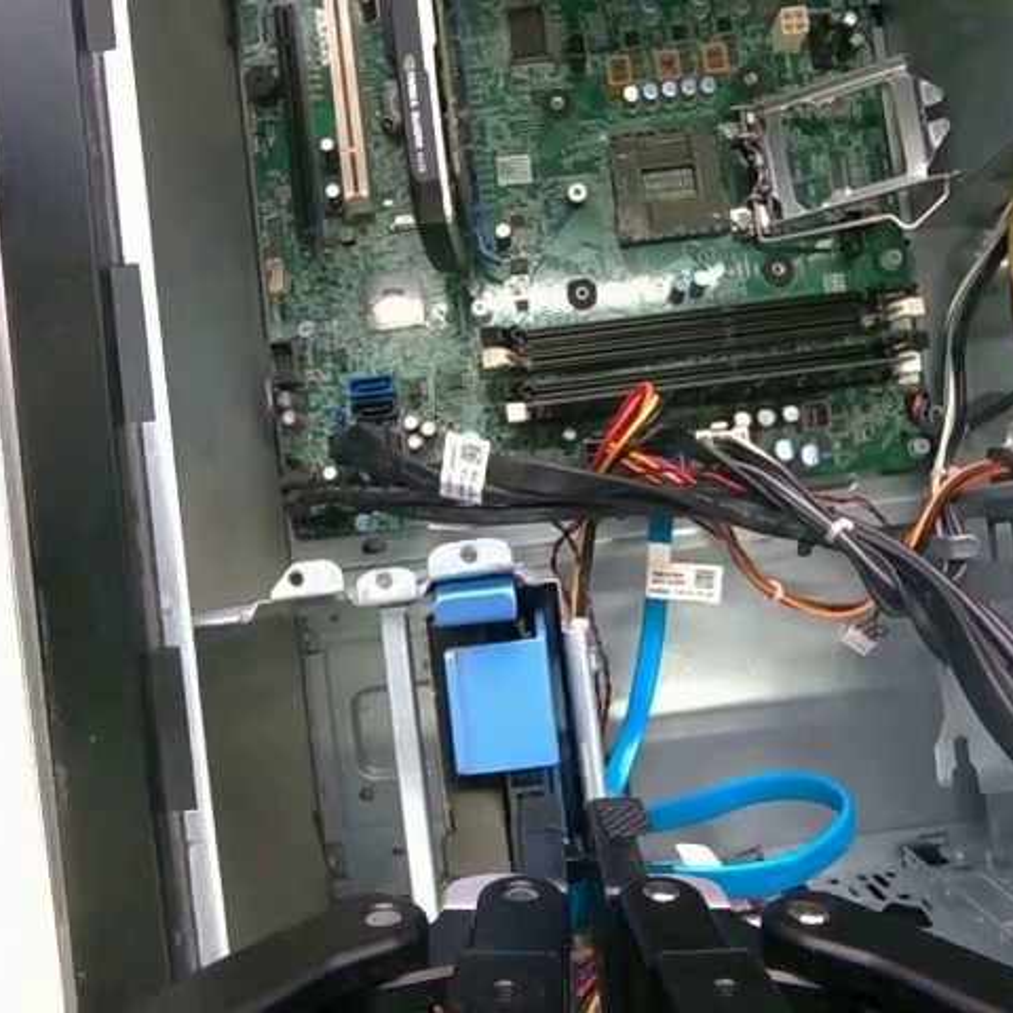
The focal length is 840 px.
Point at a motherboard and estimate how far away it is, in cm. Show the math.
Position in the image: (524, 201)
Opposite edges: (260, 240), (904, 240)
Size in pixels = 904 − 260 = 644 px
Physical size ≈ 24.4 cm
Distance from the camera = focal length × physical size / size in pixels = 840 × 24.4 / 644 = 31.8 cm
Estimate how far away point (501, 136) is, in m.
0.32
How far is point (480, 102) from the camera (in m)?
0.32
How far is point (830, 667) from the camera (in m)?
0.33
